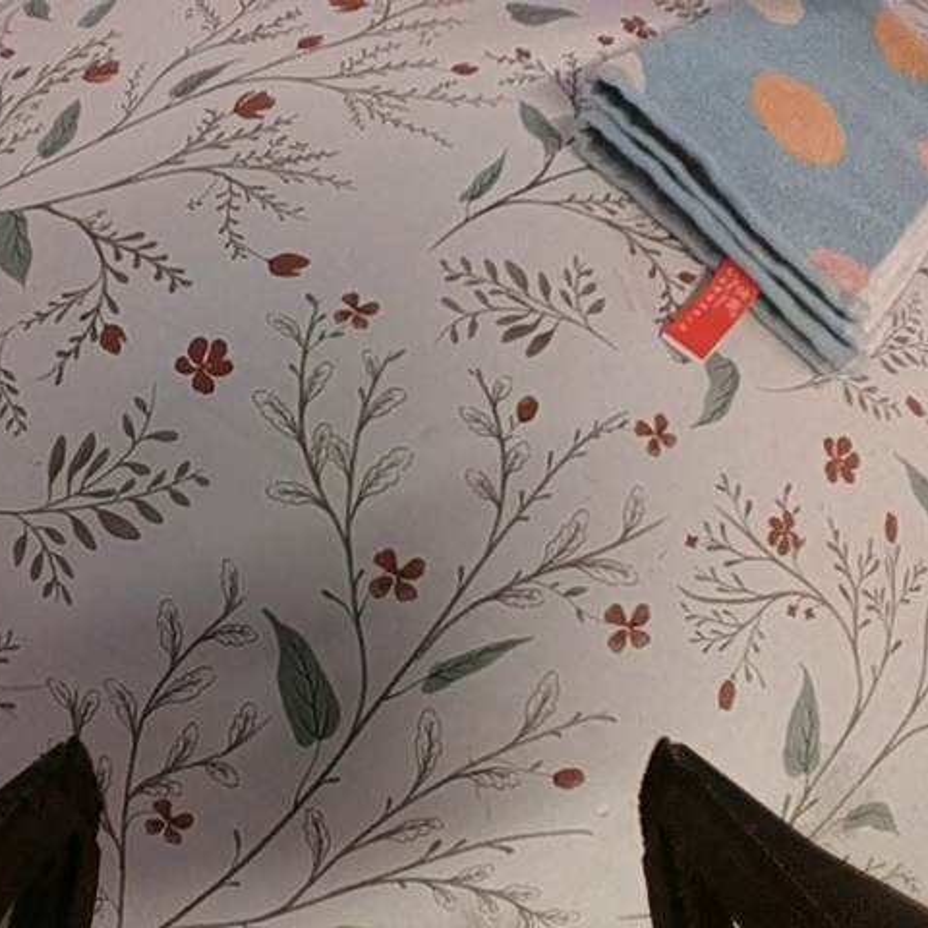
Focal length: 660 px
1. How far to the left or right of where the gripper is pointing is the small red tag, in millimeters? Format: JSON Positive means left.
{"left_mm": -101}
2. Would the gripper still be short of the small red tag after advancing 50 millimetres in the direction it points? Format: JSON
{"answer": true}
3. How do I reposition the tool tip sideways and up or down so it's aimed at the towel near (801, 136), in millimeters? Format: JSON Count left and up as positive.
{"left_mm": -164, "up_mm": 114}
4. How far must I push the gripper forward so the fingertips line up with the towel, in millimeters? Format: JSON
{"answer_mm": 166}
